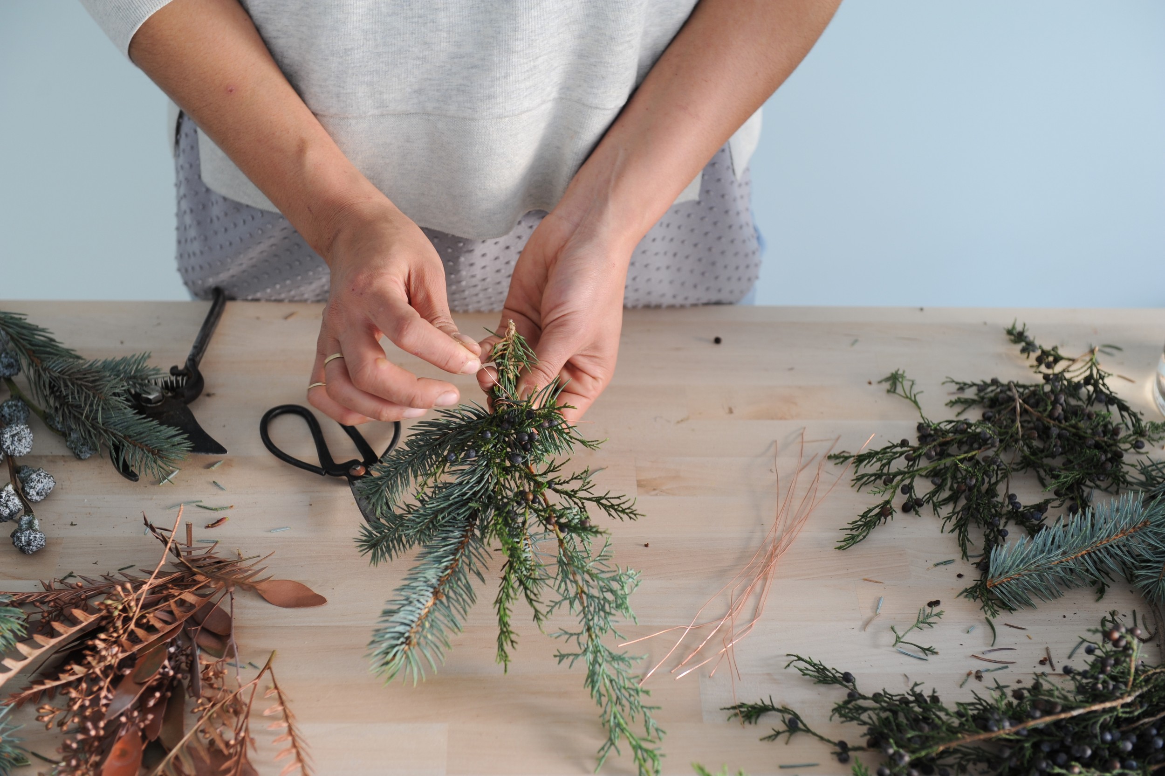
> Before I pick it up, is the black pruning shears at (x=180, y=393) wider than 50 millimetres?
yes
